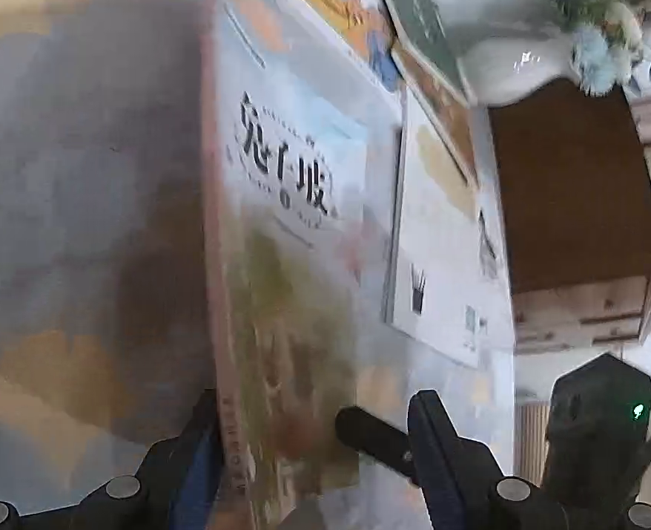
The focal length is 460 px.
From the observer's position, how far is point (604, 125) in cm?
56.9

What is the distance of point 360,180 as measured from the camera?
0.294 m

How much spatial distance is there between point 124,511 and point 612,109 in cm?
73.8

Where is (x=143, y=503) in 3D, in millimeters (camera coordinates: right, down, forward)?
(-34, 45, 73)

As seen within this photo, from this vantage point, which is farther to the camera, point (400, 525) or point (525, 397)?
point (525, 397)

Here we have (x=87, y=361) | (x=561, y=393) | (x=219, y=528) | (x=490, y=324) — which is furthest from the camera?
(x=490, y=324)

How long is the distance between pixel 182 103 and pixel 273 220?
0.069 meters

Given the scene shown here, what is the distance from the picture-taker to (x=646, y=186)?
51.7 cm

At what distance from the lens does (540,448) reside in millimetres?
1622

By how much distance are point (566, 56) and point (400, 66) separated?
298mm

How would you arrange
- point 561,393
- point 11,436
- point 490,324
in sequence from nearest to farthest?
point 11,436
point 561,393
point 490,324

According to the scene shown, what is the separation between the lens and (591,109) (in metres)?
0.586

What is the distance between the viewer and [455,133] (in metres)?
0.433

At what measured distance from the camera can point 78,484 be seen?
0.121 m

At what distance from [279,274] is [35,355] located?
11.6 centimetres

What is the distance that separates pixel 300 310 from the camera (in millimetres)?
219

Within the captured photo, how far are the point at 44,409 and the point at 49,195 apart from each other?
69 mm

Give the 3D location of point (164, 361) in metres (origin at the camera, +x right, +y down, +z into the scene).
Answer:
(-0.060, 0.035, 0.159)

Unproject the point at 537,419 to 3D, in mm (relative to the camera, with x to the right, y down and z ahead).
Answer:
(886, 633, 1678)

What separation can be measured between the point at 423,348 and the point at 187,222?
8.33 inches

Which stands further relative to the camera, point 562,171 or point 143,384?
point 562,171

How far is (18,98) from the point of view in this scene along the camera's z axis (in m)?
0.122

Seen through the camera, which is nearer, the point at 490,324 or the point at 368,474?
the point at 368,474
